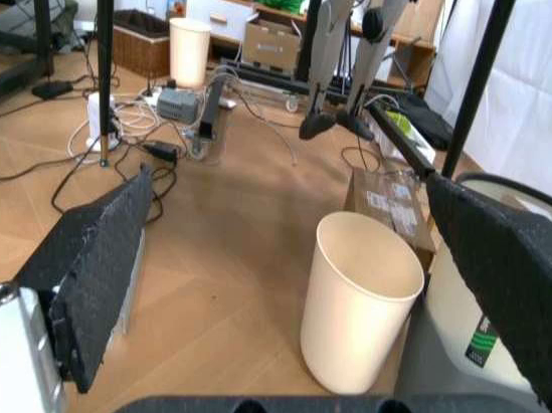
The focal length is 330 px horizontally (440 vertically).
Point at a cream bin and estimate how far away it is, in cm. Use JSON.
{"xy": [359, 300], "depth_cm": 60.0}
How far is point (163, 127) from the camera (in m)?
1.535
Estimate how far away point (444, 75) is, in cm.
220.8
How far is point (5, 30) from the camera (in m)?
1.781
